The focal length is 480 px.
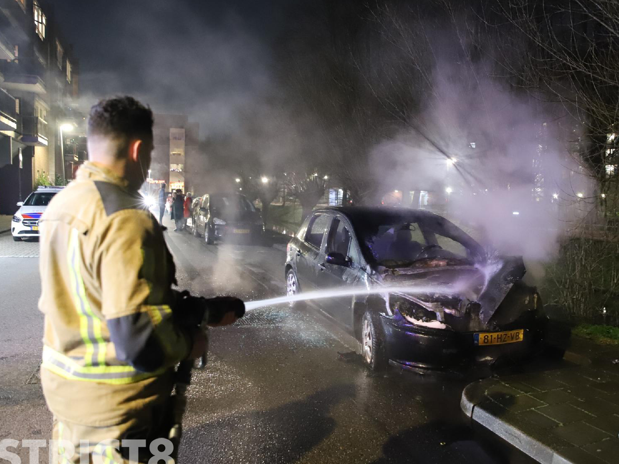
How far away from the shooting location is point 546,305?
682cm

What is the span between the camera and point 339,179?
14608 millimetres

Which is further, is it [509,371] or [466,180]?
[466,180]

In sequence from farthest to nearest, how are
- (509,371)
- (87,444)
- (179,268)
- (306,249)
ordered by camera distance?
(179,268), (306,249), (509,371), (87,444)

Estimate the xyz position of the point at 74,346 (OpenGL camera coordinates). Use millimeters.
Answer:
(-736, -362, -1570)

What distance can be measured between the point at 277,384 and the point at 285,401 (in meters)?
0.37

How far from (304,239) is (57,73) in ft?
121

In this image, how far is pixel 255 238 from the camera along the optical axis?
49.5 feet

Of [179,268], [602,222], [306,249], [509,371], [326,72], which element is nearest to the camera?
[509,371]

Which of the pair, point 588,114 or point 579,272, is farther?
point 579,272

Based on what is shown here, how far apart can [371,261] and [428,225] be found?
1195 millimetres

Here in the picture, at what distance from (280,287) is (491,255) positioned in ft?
14.2

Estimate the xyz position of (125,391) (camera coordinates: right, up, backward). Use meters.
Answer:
(-0.57, -0.50, -1.55)

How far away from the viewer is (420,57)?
7894mm

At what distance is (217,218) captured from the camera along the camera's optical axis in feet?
48.2

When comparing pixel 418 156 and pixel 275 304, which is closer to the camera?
pixel 275 304

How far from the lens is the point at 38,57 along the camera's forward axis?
29.0 m

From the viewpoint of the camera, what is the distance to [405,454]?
316 cm

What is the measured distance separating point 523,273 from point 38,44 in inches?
1336

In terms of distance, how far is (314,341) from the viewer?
5.63 meters

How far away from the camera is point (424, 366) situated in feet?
13.8

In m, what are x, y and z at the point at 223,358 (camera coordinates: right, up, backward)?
(-0.87, -1.29, -4.99)

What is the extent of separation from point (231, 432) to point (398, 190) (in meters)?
8.77
